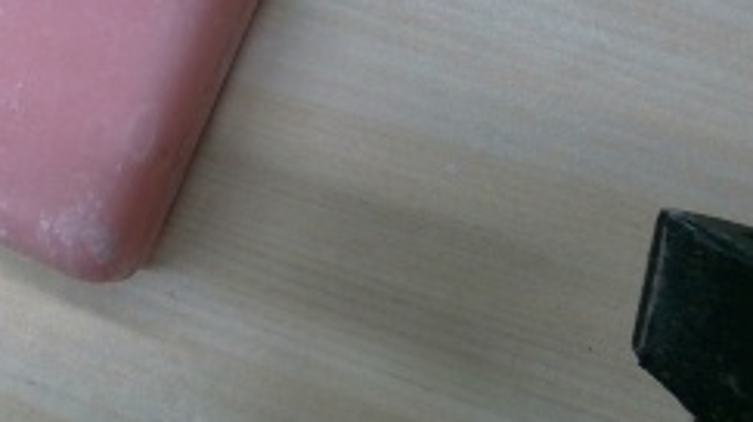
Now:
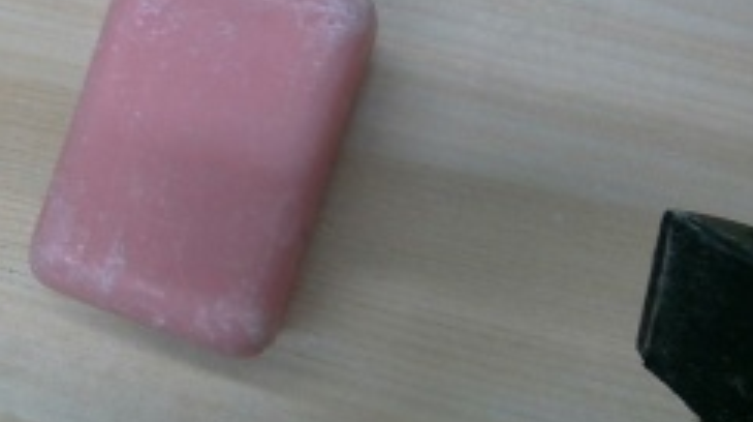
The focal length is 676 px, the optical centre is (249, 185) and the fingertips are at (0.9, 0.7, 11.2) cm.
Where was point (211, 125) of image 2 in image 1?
[73, 28]
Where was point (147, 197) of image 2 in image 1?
out of view
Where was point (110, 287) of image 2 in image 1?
out of view
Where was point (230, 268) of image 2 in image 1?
[77, 180]
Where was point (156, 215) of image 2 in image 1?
[7, 119]
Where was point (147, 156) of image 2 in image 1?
[4, 57]
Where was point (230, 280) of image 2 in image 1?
[76, 193]
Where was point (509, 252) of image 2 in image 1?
[397, 202]
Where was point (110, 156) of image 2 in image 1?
out of view
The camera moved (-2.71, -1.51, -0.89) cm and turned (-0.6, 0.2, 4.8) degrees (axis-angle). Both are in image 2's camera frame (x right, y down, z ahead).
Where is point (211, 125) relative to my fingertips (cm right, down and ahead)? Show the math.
Match in image 1: (73, 28)
Lens distortion: small
Corrected for the turn = (73, 28) rotated by (0.6, -0.2, -4.8) degrees = (57, 36)
Disparity in x = 57 - 211 = -154 px
Pixels from centre = 57 - 249 = -192 px
Depth = (focal length * move right - pixels from centre * move ahead) / disparity = (676 * (-2.71) - (-192) * (-0.89)) / (-154) = (-1831.96 - 170.88) / (-154) = -2002.84 / (-154) = 13.0 cm
Right of the camera = (x - centre x) * depth / focal length = (211 - 249) * 13.0 / 676 = -0.7 cm
Down from the camera = (y - centre y) * depth / focal length = (125 - 185) * 13.0 / 676 = -1.2 cm
From the fingertips = (right, down, depth) - fingertips = (-0.7, -1.2, 13.0) - (0.9, 0.7, 11.2) = (-1.6, -1.9, 1.8) cm
Is that point where the fingertips would close? no
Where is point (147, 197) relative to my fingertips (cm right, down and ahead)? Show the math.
Match in image 1: out of view, so can't triangulate
Depth by eye ≈ 13.1 cm
Right of the camera = (x - centre x) * depth / focal length = (147 - 249) * 13.1 / 676 = -2.0 cm
Down from the camera = (y - centre y) * depth / focal length = (197 - 185) * 13.1 / 676 = 0.2 cm
From the fingertips = (right, down, depth) - fingertips = (-2.0, 0.2, 13.1) - (0.9, 0.7, 11.2) = (-2.9, -0.5, 1.9) cm
Is that point where the fingertips would close? no
